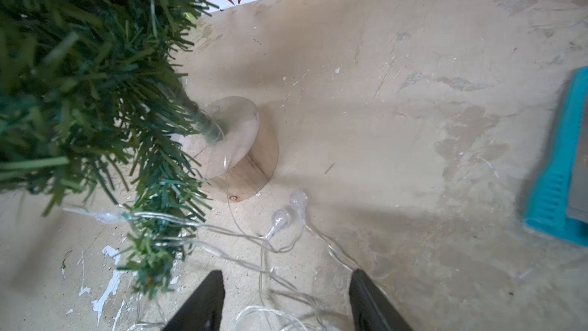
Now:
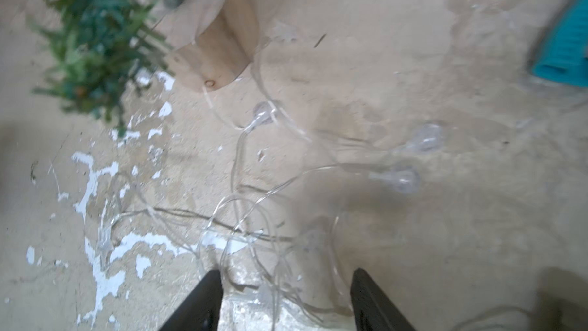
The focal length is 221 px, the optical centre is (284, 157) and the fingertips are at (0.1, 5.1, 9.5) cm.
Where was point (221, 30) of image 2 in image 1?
[248, 163]
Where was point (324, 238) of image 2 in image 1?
out of view
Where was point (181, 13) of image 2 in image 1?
[218, 148]
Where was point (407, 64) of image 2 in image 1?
[407, 200]
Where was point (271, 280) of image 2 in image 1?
out of view
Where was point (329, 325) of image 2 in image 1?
out of view
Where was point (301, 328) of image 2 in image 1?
out of view
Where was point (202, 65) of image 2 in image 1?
[229, 187]
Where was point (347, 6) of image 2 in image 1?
[352, 141]
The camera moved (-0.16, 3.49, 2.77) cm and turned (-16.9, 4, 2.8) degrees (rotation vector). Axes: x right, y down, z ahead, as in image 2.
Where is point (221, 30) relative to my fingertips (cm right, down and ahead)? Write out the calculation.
Match in image 1: (248, 163)
Lens distortion: small, but non-square pixels can throw off triangulation
Depth ~ 15.9 cm
Right of the camera ~ -4.6 cm
Down from the camera ~ -8.5 cm
Offset = (right, down, depth) - fingertips = (-4.6, -8.5, 15.9) - (0.1, 5.1, 9.5) = (-4.7, -13.6, 6.4) cm
Would closing now pinch that exact spot? no
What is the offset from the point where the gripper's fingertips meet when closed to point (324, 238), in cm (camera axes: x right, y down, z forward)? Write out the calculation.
Match in image 1: out of view, so can't triangulate
Depth ~ 14.6 cm
Right of the camera ~ 2.6 cm
Down from the camera ~ 5.0 cm
Offset = (right, down, depth) - fingertips = (2.6, 5.0, 14.6) - (0.1, 5.1, 9.5) = (2.5, -0.1, 5.1) cm
Would closing now pinch that exact spot? no
